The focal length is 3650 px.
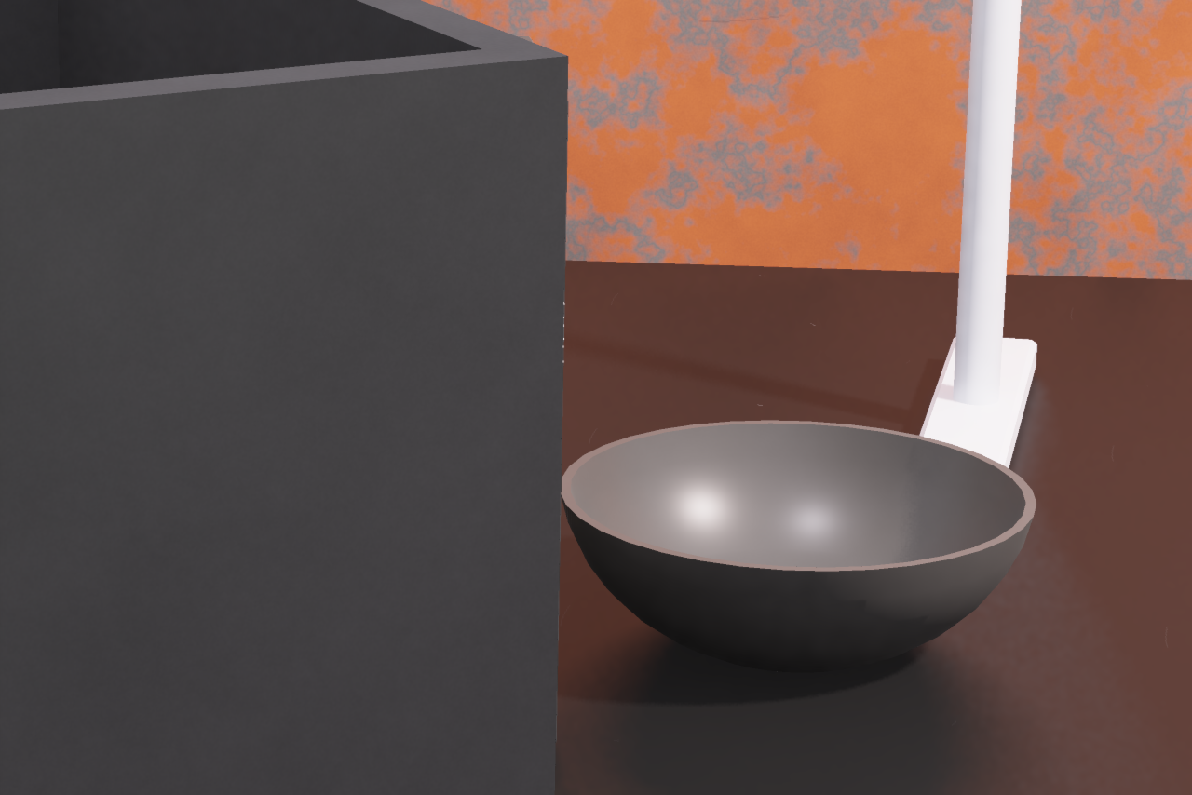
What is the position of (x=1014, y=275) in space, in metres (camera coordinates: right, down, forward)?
(0.165, -0.048, 1.440)

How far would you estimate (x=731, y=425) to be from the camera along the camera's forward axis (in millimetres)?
1095

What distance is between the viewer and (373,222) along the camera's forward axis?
72.8cm

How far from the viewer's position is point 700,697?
3.282ft

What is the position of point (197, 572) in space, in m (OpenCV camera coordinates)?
(-0.080, 0.035, 0.729)

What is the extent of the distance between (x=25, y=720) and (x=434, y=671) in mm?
91

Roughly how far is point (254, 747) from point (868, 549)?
369mm

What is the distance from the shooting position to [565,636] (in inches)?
41.09

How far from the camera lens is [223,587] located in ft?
2.405

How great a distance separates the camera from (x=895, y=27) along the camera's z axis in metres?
1.414

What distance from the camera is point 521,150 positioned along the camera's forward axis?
741 mm

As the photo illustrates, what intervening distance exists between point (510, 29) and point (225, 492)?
0.714m

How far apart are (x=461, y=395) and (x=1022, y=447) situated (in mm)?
505

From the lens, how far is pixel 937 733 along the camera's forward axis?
3.213 ft

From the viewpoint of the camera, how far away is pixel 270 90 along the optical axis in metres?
0.709

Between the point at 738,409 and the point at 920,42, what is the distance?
0.225 m

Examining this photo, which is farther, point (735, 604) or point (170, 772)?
point (735, 604)

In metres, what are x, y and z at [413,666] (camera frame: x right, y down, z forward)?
(-0.038, 0.056, 0.761)

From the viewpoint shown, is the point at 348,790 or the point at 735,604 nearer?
the point at 348,790

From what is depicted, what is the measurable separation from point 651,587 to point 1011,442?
24.4 centimetres
